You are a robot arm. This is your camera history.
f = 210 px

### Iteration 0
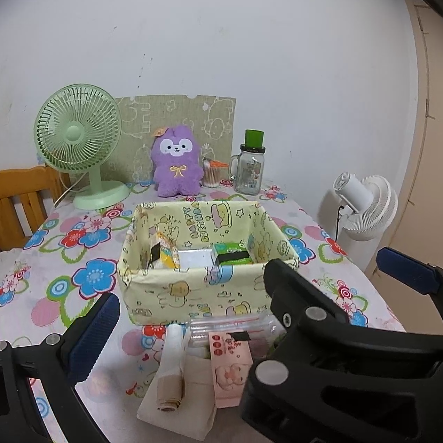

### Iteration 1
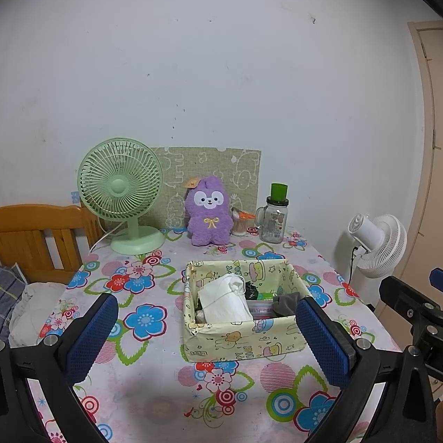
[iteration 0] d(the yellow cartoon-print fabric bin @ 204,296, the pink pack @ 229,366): 3.0 inches
